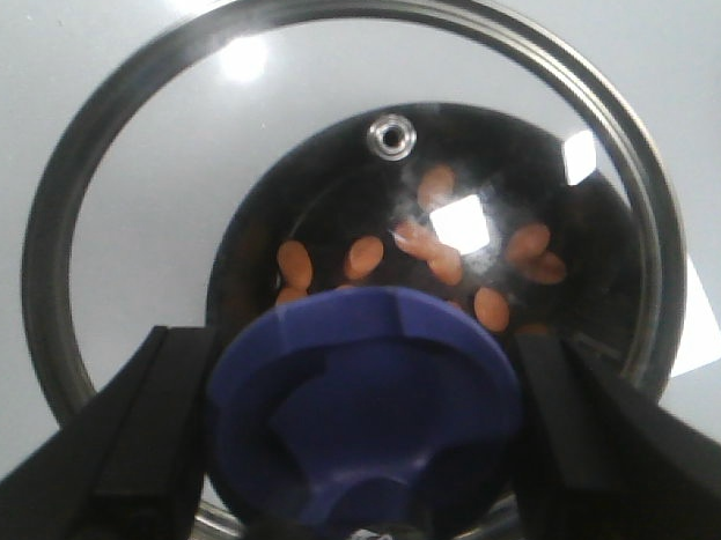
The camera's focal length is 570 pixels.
Seen from the camera, the spot at pixel <14, 153> lies at a depth of 30.8 cm.
The distance from the camera to the spot at pixel <587, 378> is 9.8 cm.
When the spot at pixel <212, 8> and the spot at pixel <125, 156> are compared by distance to the camera, the closer is the spot at pixel <212, 8>.
Between the spot at pixel <432, 239> and the spot at pixel <48, 361>, the one closer to the camera is the spot at pixel <48, 361>.
The distance from the camera to the spot at pixel <516, 83> is 28.9 cm.
